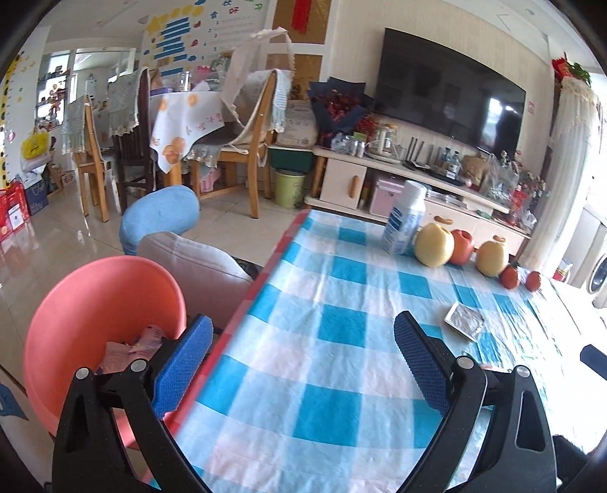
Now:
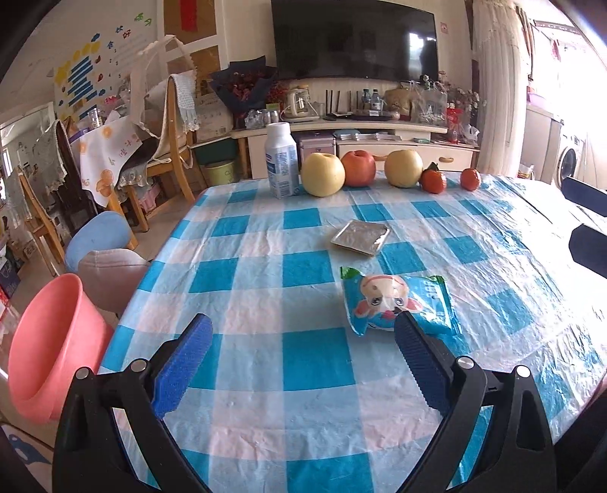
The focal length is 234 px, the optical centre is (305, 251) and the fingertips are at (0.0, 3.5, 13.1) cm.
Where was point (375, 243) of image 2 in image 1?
[476, 331]
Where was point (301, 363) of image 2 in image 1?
[425, 426]
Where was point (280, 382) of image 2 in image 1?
[411, 440]
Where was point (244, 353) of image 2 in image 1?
[382, 414]
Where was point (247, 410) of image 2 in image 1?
[384, 465]
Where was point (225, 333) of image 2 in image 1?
[364, 393]
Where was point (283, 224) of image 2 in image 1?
[400, 286]
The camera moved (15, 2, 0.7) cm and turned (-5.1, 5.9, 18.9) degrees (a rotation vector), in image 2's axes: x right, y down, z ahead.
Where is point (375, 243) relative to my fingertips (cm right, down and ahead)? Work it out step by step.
Match in image 1: (476, 331)
Lens distortion: too large to triangulate
Depth by eye ~ 27.3 cm
Right of the camera ~ 8.5 cm
Down from the camera ~ -0.9 cm
Offset = (right, down, depth) - fingertips = (8.5, -0.9, 27.3) - (0.0, 3.5, 13.1) = (8.5, -4.4, 14.2) cm
Between the fingers? no
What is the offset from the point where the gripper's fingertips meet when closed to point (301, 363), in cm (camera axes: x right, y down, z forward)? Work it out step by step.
Match in image 1: (425, 426)
Lens distortion: too large to triangulate
Depth by eye ~ 17.5 cm
Right of the camera ~ -0.3 cm
Down from the camera ~ 9.1 cm
Offset = (right, down, depth) - fingertips = (-0.3, 9.1, 17.5) - (0.0, 3.5, 13.1) = (-0.3, 5.6, 4.4) cm
Between the fingers? no
